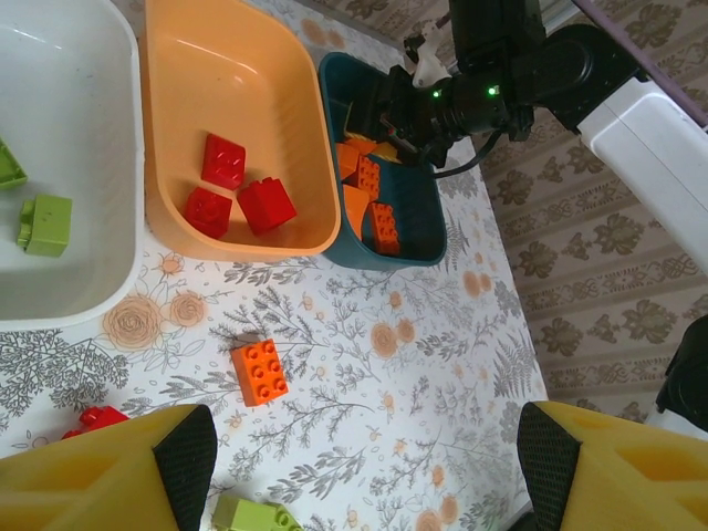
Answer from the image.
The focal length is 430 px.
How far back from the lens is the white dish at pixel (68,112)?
The camera is 0.320 meters from the white dish at pixel (68,112).
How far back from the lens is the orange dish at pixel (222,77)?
The camera is 0.431 meters from the orange dish at pixel (222,77).
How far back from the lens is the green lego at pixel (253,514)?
The camera is 0.301 meters from the green lego at pixel (253,514).
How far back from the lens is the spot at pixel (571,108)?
The camera is 0.323 meters from the spot at pixel (571,108).
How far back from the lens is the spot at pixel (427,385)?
The camera is 0.509 meters from the spot at pixel (427,385).
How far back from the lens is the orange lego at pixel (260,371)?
The camera is 0.347 meters from the orange lego at pixel (260,371).
